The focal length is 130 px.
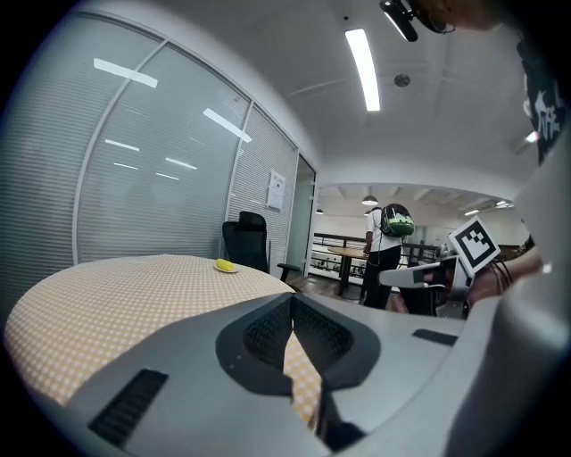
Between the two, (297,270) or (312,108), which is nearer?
(297,270)

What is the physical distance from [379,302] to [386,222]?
0.96 meters

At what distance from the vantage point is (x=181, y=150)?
29.07 inches

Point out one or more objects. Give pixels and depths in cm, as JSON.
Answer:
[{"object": "standing person", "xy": [385, 260], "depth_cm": 132.3}]

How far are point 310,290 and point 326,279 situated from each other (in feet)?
2.45

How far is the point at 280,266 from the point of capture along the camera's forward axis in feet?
4.33

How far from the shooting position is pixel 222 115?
93.8 cm

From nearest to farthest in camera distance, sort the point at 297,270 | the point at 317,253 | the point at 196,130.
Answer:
1. the point at 196,130
2. the point at 297,270
3. the point at 317,253

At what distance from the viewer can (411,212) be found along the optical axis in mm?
2778

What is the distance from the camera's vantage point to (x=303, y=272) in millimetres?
2822

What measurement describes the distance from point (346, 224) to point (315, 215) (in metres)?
1.22

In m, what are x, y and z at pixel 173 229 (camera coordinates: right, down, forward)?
(-0.799, 0.010, 0.782)

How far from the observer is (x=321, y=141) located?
2.94m

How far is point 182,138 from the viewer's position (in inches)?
28.38

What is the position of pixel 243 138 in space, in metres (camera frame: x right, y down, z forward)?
(-0.446, -0.905, 1.176)

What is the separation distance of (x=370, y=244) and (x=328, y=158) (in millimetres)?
2258

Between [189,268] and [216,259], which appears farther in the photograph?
[216,259]

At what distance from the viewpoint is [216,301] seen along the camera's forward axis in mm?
372
